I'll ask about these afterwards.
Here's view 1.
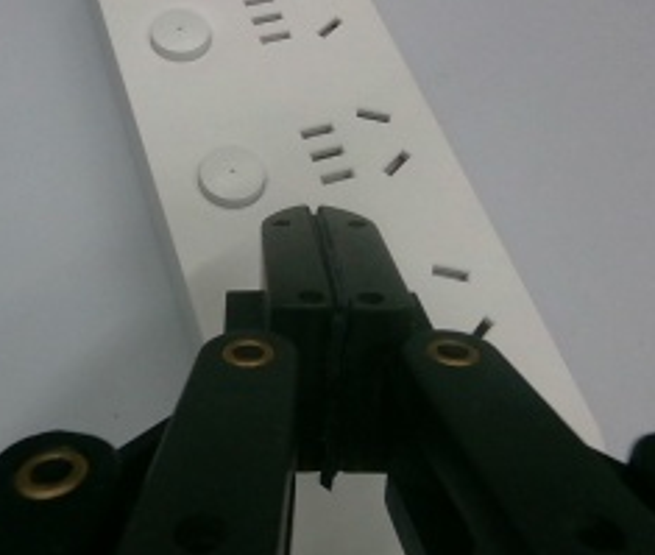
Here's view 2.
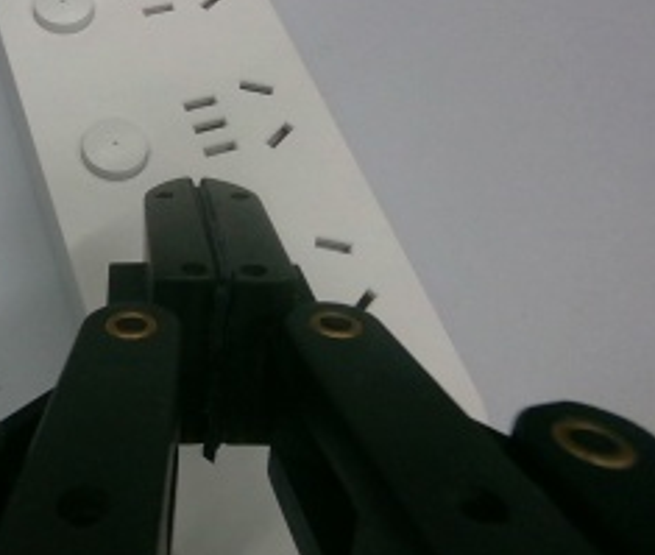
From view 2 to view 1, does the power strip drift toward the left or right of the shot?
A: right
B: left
A
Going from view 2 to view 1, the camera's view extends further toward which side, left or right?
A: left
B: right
A
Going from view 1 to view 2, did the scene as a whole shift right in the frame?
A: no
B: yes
A
